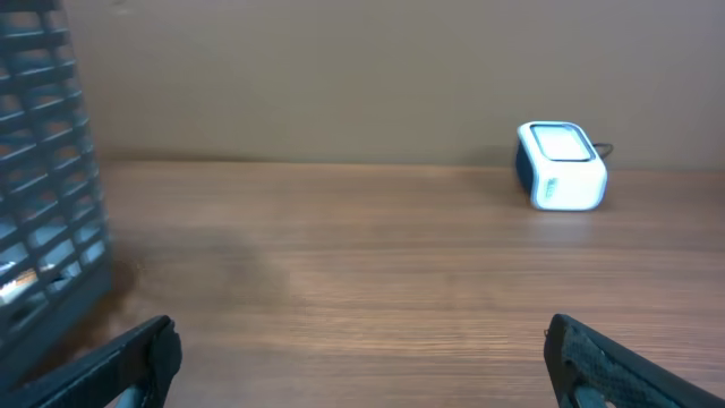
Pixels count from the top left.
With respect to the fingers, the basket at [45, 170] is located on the left.
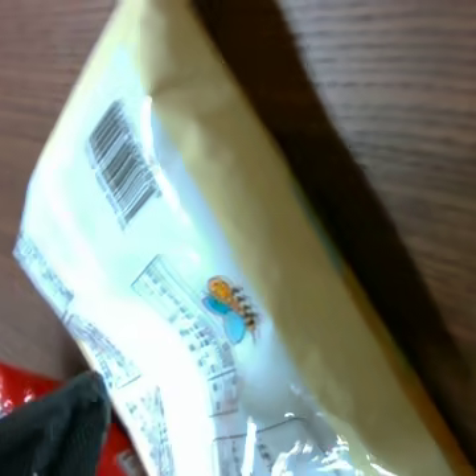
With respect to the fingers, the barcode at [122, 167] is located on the left.
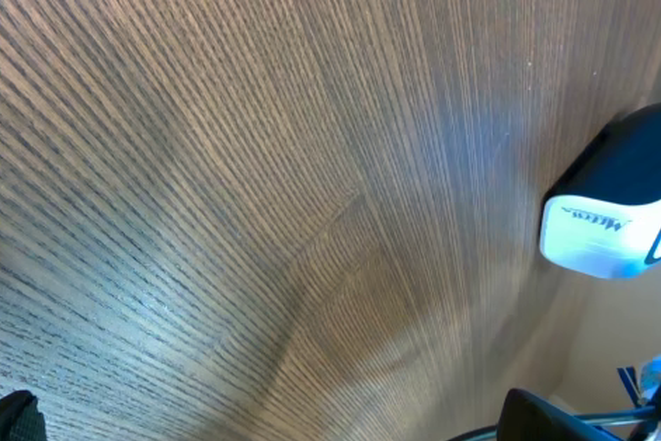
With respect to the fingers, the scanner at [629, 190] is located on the right.
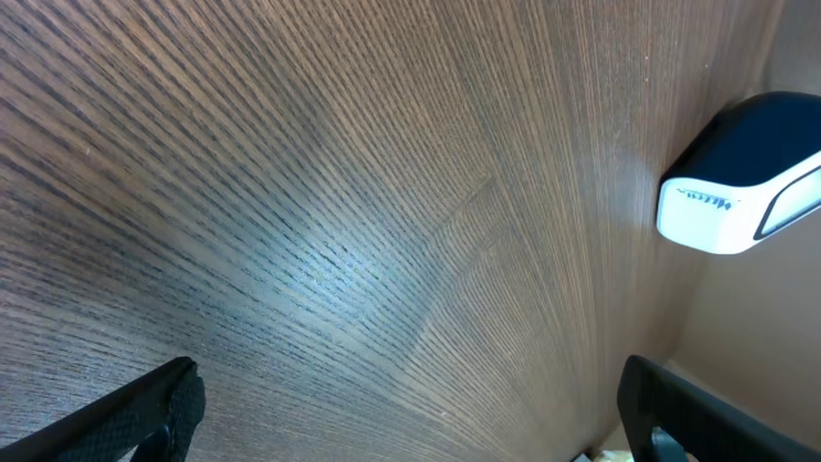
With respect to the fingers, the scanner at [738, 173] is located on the right.
